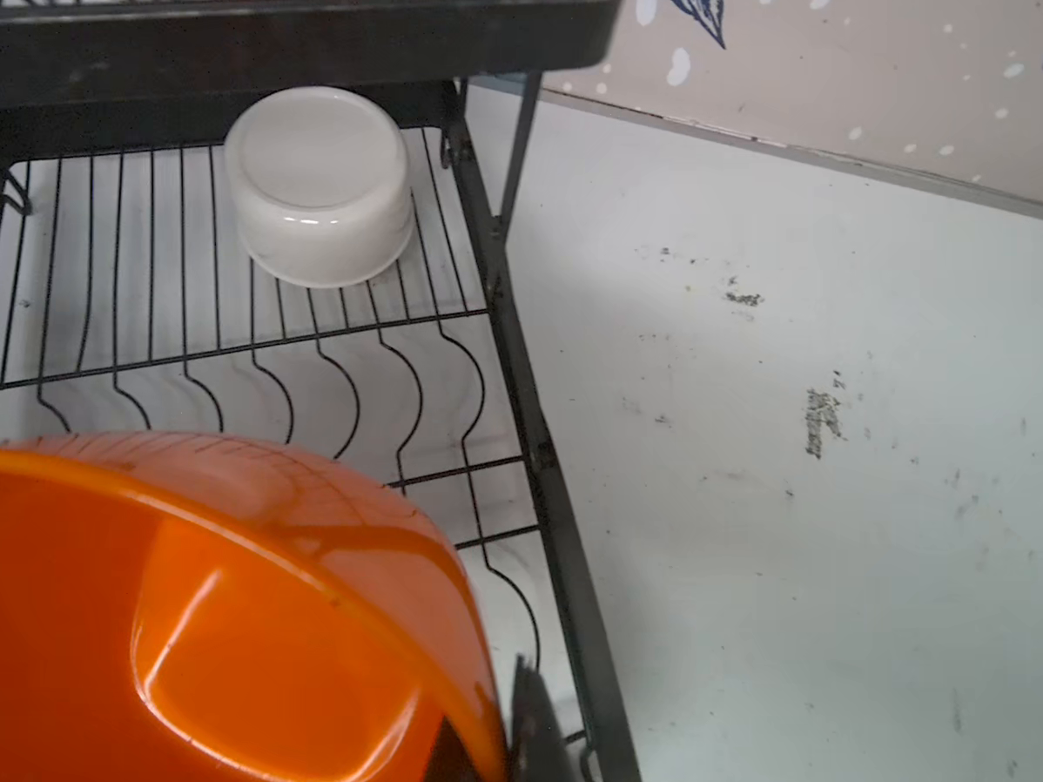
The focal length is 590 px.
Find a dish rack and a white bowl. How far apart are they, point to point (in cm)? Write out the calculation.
Dish rack: at (144, 328), depth ≈ 32.7 cm
White bowl: at (312, 151), depth ≈ 32.4 cm
Difference in the image plane ≈ 13.2 cm
Depth difference = 32.7 − 32.4 = 0.3 cm
Total distance = √(difference in the image plane² + depth difference²) = √(13.2² + 0.3²) = 13.2 cm
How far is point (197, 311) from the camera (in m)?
0.336
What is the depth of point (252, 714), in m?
0.146
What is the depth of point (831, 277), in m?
0.436
